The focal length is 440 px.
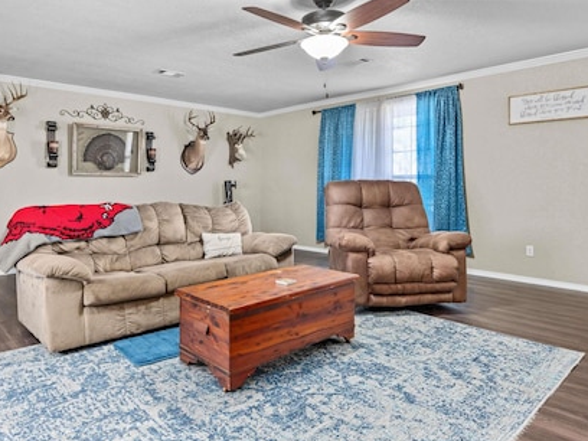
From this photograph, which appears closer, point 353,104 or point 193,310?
point 193,310

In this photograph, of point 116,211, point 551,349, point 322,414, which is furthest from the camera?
point 116,211

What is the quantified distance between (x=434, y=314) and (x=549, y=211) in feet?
6.85

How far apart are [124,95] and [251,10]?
400 cm

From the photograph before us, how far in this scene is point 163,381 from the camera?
2.35 meters

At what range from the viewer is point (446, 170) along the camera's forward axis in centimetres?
551

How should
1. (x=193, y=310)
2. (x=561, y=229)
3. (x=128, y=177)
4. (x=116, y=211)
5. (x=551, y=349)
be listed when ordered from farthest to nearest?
(x=128, y=177)
(x=561, y=229)
(x=116, y=211)
(x=551, y=349)
(x=193, y=310)

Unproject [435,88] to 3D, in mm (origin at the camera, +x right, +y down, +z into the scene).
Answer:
(1727, -1635, 5603)

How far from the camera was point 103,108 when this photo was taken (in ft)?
18.8

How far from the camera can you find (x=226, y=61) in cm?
457

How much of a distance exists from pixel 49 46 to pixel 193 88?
2125 millimetres

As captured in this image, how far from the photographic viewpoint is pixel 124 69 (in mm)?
4738

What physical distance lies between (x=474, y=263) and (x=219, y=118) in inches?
173

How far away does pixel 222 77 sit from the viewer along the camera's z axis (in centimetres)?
521

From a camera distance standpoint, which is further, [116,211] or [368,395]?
[116,211]

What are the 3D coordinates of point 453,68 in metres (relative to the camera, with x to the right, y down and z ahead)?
(1.77, -1.72, 5.12)

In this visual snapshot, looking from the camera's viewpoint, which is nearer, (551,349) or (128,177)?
(551,349)

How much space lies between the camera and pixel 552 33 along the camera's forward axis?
4066 millimetres

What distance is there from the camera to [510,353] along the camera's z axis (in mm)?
2945

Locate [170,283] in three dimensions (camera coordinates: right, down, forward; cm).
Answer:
(-92, 47, 316)

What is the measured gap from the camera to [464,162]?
546cm

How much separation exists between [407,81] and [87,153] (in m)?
4.27

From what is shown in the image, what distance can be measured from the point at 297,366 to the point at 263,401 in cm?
46
